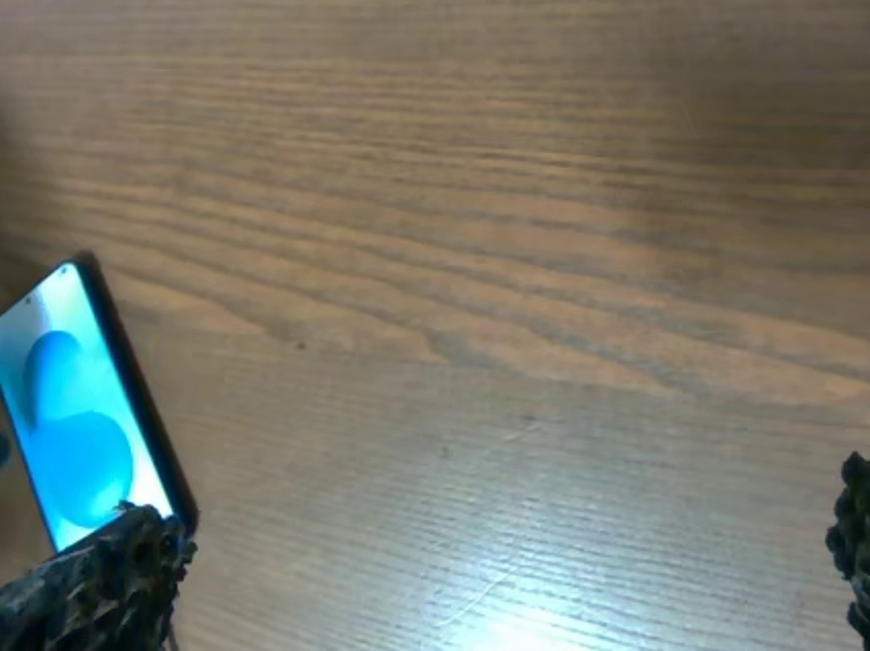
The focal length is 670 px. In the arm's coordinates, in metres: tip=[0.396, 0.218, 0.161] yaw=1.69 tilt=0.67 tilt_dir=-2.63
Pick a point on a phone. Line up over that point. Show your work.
Phone: at (84, 417)
Going straight down, the gripper lands at: (612, 472)
Error right in the image ≈ -0.252 m
Error up in the image ≈ 0.020 m
Image right, in the arm's axes = (cos(yaw), sin(yaw)) = (cos(1.69), sin(1.69)) = (-0.119, 0.993)
Image up, in the arm's axes = (-sin(yaw), cos(yaw)) = (-0.993, -0.119)
Move = error right × image right + error up × image up = -0.252 × (-0.119, 0.993) + 0.020 × (-0.993, -0.119) = (0.010, -0.253) m
New position = tip + move = (0.396, 0.218) + (0.010, -0.253) = (0.406, -0.035) m
Length of the move = √(0.010² + (-0.253)²) = 0.253 m
Lined up to begin with (within 0.02 m)? 0.253 ≥ 0.02, so no
